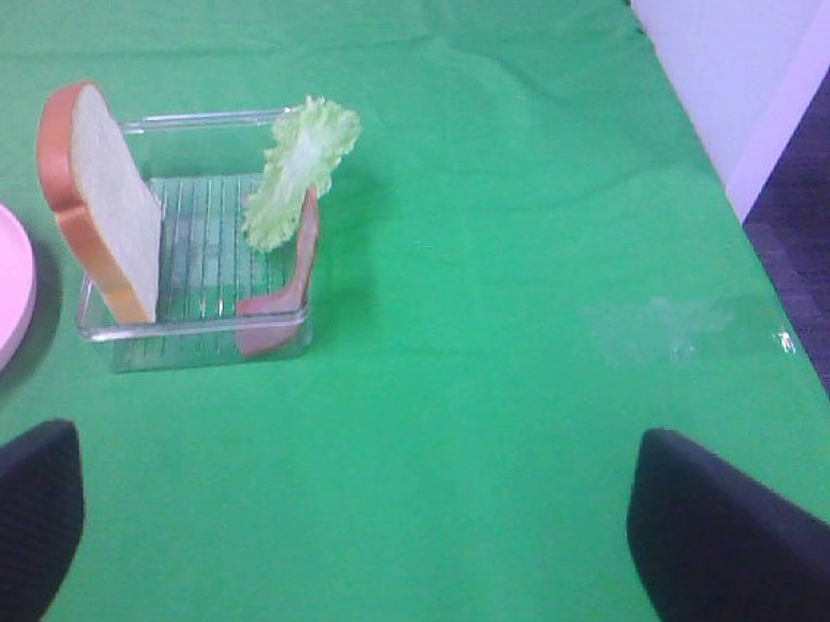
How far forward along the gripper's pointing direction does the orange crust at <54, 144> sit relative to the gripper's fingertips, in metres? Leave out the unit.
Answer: 0.283
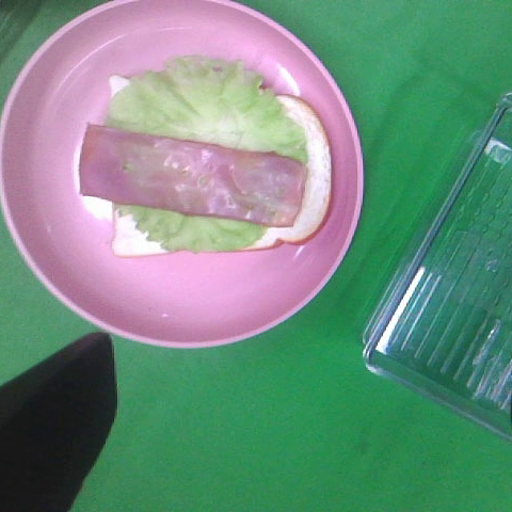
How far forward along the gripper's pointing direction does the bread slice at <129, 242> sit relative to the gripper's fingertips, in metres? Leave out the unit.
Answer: 0.191
